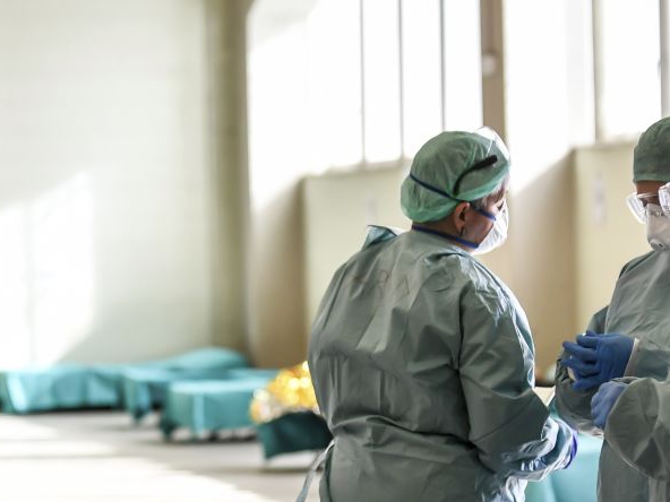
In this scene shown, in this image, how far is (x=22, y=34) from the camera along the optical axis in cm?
1748

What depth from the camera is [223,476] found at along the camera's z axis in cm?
1209

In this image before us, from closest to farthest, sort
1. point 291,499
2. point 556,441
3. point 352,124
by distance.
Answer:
1. point 556,441
2. point 291,499
3. point 352,124

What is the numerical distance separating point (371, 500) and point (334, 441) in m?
0.27

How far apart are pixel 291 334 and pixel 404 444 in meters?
14.0

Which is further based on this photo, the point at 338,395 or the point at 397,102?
the point at 397,102

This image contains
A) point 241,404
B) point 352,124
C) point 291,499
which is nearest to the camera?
point 291,499

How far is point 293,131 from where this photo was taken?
17612 mm

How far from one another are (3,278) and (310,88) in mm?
3544

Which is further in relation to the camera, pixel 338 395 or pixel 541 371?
pixel 541 371

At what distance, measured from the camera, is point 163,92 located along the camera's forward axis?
18.0 m

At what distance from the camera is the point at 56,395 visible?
16.9 meters

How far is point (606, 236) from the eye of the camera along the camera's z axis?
12957 mm

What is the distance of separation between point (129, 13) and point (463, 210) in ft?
47.6

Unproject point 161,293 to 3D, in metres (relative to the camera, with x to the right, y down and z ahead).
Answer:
(-1.76, 0.43, 17.98)

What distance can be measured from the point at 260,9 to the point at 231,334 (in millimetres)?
3282

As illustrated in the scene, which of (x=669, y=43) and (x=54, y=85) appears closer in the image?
(x=669, y=43)

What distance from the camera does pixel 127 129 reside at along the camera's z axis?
17805 mm

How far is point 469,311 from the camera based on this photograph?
3.52 meters

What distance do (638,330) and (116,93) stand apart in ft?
47.3

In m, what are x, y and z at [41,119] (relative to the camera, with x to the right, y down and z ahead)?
(-2.90, -1.30, 17.48)

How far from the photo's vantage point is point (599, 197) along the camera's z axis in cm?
1301

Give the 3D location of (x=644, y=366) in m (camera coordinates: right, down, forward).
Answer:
(0.62, 0.23, 3.60)
